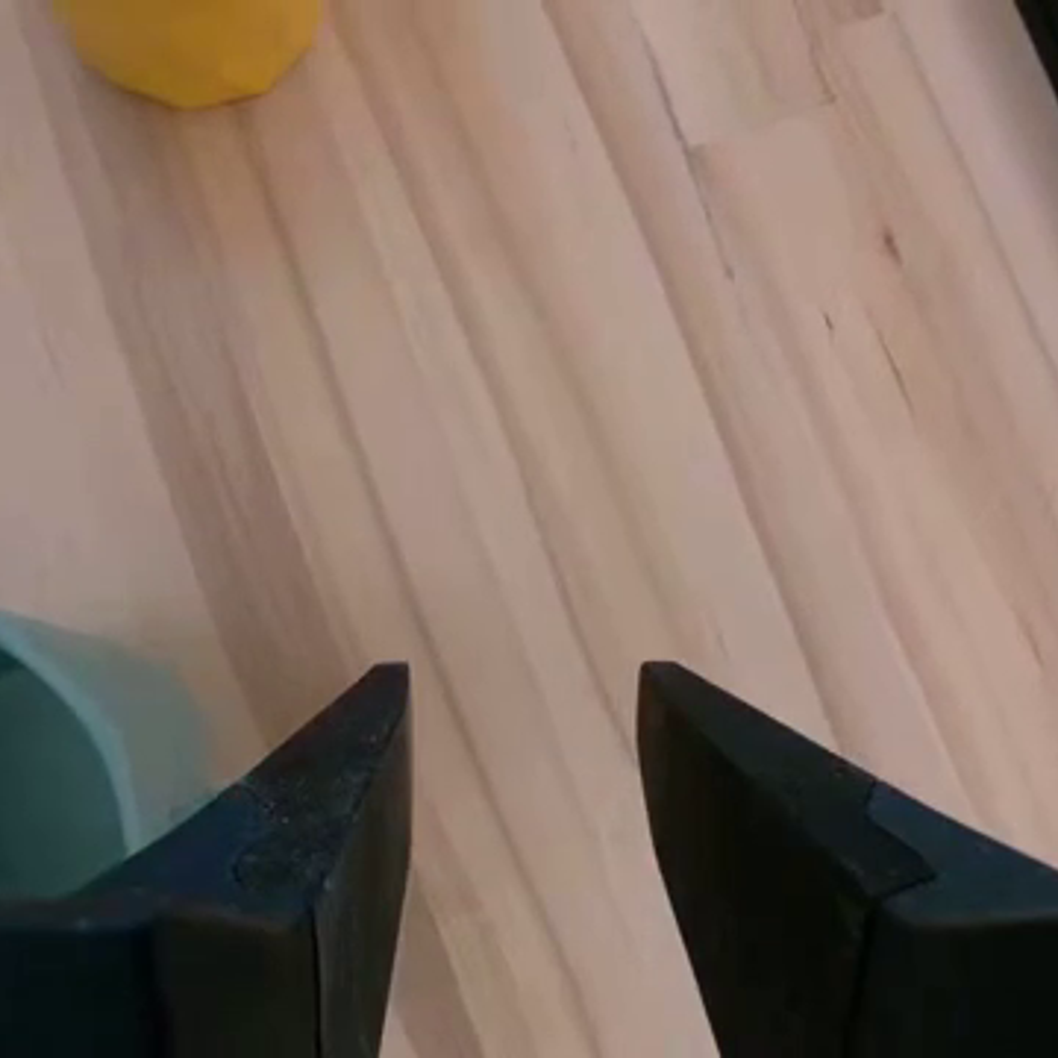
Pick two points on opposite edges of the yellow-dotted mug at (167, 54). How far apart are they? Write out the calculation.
True size ≈ 5.6 cm
Edges: (83, 54), (301, 54)
Apparent size = 301 - 83 = 218 px
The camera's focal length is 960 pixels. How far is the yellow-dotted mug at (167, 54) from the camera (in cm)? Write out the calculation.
Distance from the camera = focal length * true size / apparent size = 960 * 5.6 / 218 = 24.7 cm
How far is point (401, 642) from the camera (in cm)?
25.0
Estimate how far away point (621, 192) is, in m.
0.27
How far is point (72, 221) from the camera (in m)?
0.26
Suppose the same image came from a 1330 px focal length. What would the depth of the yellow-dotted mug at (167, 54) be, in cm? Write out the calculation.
Distance from the camera = focal length * true size / apparent size = 1330 * 5.6 / 218 = 34.2 cm
